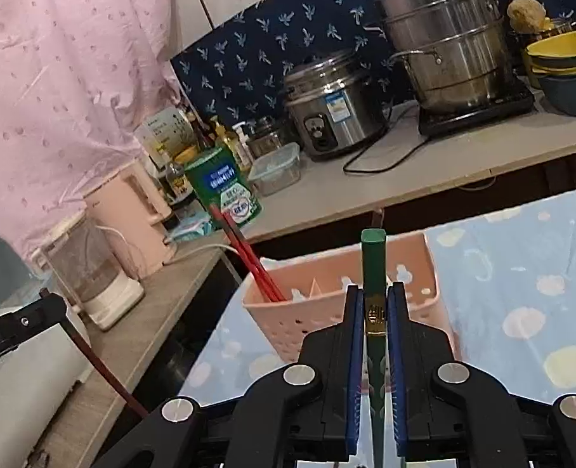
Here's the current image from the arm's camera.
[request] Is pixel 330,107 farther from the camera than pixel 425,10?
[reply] yes
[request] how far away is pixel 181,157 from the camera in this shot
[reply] about 1.302 metres
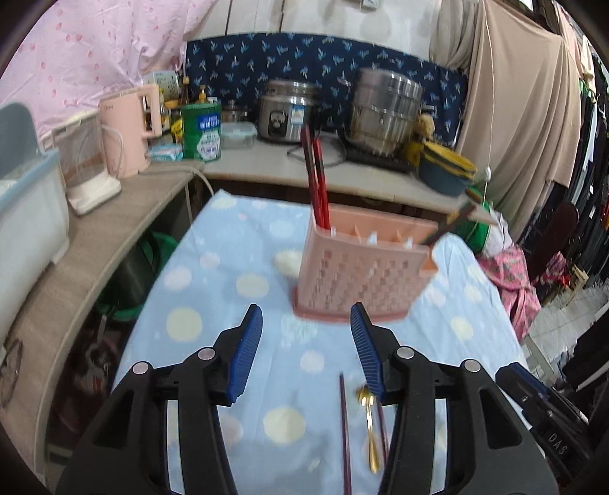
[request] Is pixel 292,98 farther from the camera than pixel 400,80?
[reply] yes
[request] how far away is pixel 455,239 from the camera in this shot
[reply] about 0.565 metres
